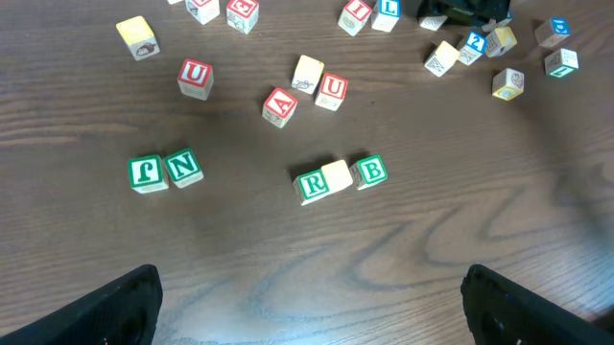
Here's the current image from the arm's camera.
To place the green cube at (186, 173) at the yellow block at (132, 28), would a person move it down or up in the picture?
1: down 2: up
2
The location of the yellow block at (132, 28): how do I move the red-faced cube at (195, 78) there, using the camera's left/right, up/down and forward/back?
1: 6.9 centimeters to the left, 5.6 centimeters up, 0.1 centimeters back 2: 6.9 centimeters to the right, 5.6 centimeters up, 0.1 centimeters back 3: 6.9 centimeters to the left, 5.6 centimeters down, 0.1 centimeters back 4: 6.9 centimeters to the right, 5.6 centimeters down, 0.1 centimeters back
1
Is the green cube at (186, 173) broader than 4 centimeters?
1: Yes 2: No
2
